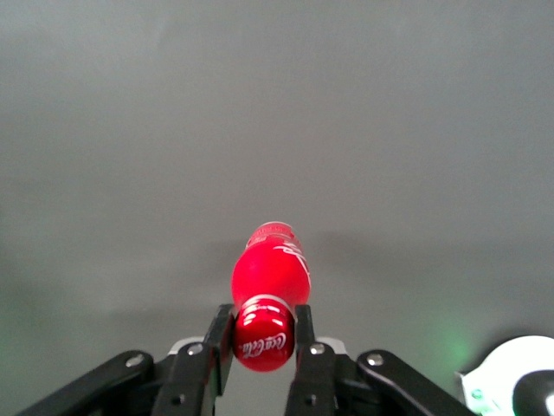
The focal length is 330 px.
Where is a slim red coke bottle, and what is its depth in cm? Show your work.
Position in the image: (270, 279)
Edges: (233, 296), (308, 296)
Apparent size = 308 - 233 = 75 px
Actual size ~ 4.1 cm
Depth = focal length * actual size / apparent size = 330 * 4.1 / 75 = 18.0 cm
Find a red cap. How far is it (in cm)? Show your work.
Position in the image: (264, 327)
Edges: (263, 295), (263, 371)
Apparent size = 371 - 295 = 76 px
Actual size ~ 3.1 cm
Depth = focal length * actual size / apparent size = 330 * 3.1 / 76 = 13.5 cm
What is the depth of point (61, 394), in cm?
9.0
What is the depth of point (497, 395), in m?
0.45
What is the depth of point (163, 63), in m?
0.39
